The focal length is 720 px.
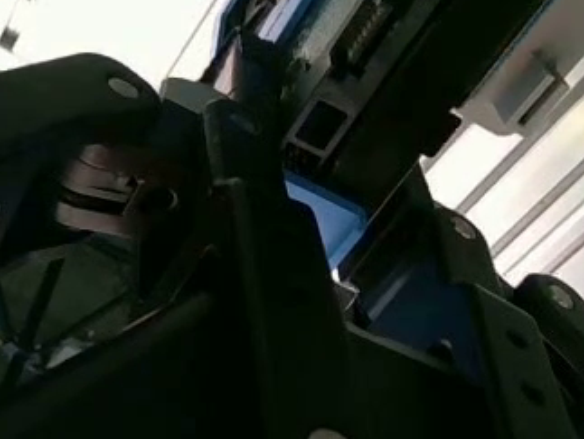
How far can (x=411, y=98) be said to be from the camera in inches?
4.83

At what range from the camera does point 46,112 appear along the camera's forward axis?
98mm

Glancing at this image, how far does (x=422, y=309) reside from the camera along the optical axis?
12.2 centimetres

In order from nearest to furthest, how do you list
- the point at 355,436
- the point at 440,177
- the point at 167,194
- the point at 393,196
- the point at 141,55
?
1. the point at 355,436
2. the point at 167,194
3. the point at 393,196
4. the point at 141,55
5. the point at 440,177

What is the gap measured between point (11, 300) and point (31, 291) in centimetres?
4.2

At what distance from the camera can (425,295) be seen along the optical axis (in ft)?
0.40

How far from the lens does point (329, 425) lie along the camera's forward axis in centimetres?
7.4

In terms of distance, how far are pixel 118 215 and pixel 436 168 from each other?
1.110 feet

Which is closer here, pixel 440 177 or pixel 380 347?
pixel 380 347

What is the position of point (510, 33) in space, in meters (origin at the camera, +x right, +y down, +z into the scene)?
(0.036, -0.030, 0.115)

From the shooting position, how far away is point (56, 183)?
10.6 cm

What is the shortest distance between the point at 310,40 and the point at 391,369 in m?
0.07

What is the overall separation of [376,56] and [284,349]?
60 mm

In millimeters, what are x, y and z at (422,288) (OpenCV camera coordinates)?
(22, 11, 125)

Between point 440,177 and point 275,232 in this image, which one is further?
point 440,177

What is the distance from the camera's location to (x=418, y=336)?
0.12 metres

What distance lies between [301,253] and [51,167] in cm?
3.9

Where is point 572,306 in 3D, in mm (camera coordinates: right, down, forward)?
(49, 15, 129)

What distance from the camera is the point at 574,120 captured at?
411mm

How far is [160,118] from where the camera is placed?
11.7cm

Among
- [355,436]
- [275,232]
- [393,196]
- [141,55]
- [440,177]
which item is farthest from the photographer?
[440,177]

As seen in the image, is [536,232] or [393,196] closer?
[393,196]

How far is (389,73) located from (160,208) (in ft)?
0.15
